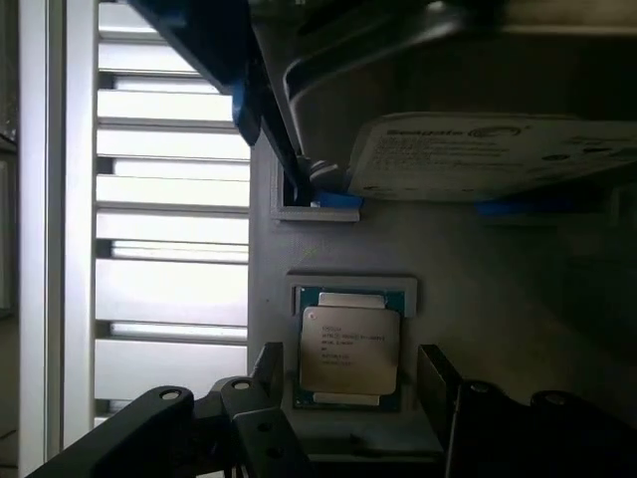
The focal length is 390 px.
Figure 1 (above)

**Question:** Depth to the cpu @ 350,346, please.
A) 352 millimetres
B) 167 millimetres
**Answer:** B)

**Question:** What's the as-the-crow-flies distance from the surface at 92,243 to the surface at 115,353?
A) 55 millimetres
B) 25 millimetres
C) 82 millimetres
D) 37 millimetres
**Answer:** A)

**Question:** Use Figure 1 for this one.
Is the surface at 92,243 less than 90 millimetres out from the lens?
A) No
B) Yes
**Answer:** A)

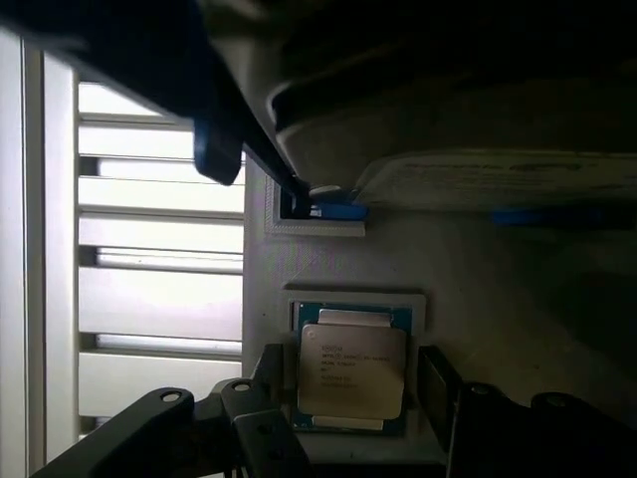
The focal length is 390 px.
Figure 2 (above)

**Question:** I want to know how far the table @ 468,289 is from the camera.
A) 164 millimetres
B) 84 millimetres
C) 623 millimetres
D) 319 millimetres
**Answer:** A)

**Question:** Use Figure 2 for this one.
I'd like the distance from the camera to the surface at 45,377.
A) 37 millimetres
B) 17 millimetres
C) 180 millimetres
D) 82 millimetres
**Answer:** C)

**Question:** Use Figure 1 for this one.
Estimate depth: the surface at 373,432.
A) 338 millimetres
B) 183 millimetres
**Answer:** B)

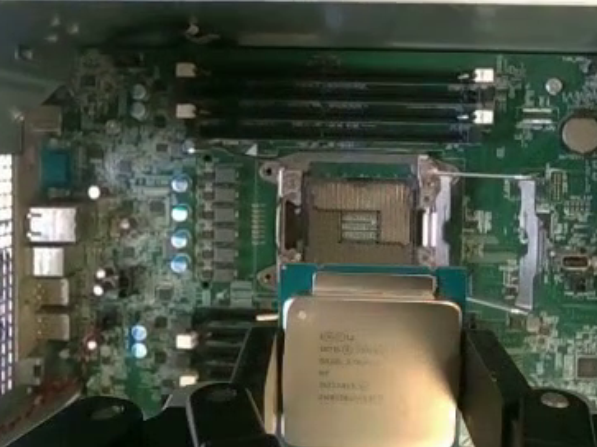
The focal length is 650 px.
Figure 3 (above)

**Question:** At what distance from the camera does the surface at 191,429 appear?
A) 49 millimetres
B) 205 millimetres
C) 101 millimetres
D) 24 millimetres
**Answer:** C)

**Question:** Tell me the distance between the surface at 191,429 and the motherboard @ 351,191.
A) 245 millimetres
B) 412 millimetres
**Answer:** A)

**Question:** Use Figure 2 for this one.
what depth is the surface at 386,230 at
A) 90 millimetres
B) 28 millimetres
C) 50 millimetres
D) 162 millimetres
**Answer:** D)

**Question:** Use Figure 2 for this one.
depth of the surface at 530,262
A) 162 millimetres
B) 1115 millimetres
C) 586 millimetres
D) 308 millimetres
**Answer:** A)

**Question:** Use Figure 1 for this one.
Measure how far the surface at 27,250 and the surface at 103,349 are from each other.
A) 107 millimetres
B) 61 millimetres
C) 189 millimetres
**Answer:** B)

